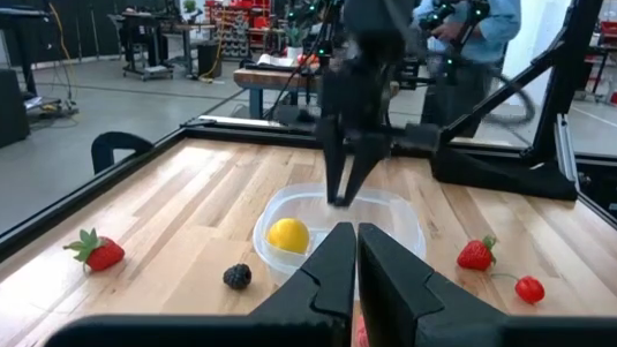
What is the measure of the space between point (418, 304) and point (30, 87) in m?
4.283

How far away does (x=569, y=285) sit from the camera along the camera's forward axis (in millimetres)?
387

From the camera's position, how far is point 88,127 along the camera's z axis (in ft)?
10.274

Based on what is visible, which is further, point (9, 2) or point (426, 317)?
point (9, 2)

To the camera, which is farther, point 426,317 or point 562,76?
point 562,76

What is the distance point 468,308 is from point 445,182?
0.618 metres

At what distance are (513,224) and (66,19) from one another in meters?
4.828

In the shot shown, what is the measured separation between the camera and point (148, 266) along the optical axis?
14.97 inches

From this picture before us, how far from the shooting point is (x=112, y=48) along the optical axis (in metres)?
4.658

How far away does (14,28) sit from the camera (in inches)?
127.73

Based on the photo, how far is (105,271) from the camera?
373 mm

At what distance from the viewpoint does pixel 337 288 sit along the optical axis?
0.066 metres

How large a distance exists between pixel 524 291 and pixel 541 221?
204mm

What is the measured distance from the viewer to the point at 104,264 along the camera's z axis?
378 mm

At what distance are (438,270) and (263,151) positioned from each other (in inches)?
16.51

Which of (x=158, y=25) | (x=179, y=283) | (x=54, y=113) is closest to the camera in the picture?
(x=179, y=283)

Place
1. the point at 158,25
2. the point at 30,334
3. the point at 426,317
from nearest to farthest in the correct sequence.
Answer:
the point at 426,317 → the point at 30,334 → the point at 158,25

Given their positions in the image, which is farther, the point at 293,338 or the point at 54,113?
the point at 54,113

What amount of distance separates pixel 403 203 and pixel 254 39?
4.468 meters

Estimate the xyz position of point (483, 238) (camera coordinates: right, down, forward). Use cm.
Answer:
(22.9, 8.4, 47.3)

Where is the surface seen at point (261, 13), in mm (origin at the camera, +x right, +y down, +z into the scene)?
(-561, -1924, 4522)

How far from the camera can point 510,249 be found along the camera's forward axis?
0.448 metres

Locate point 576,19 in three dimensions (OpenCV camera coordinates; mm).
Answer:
(460, -266, 615)
